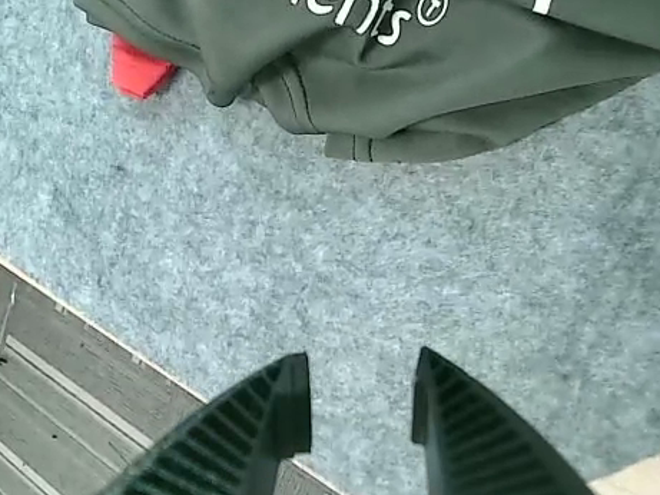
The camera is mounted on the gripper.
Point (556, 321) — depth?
214 mm.

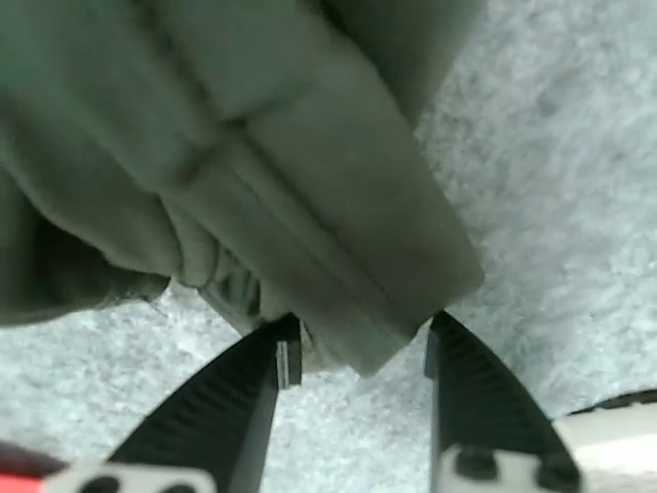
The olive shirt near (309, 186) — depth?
108 mm.

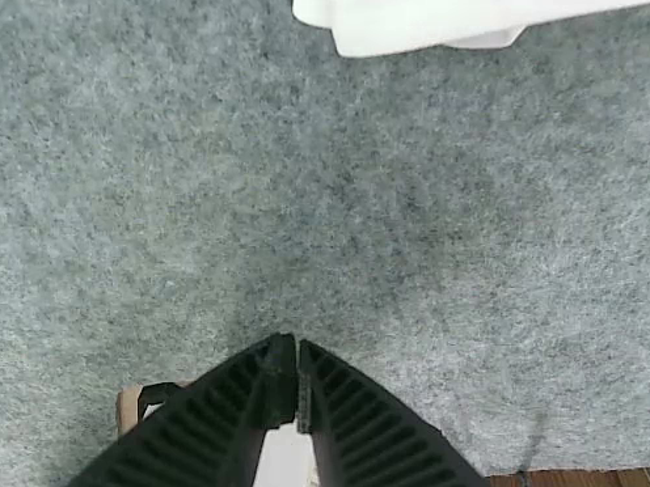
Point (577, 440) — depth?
234 mm.

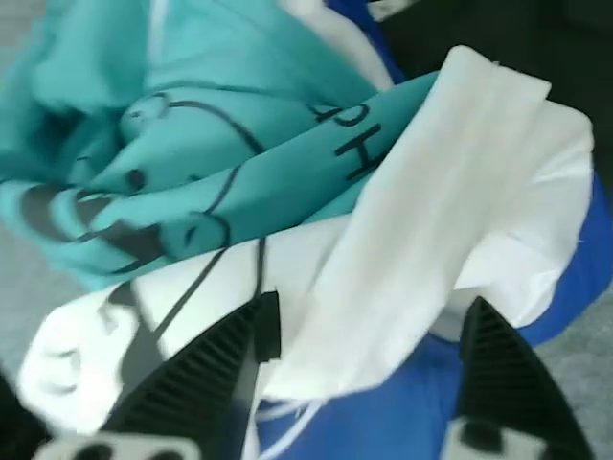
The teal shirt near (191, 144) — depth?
180 mm.

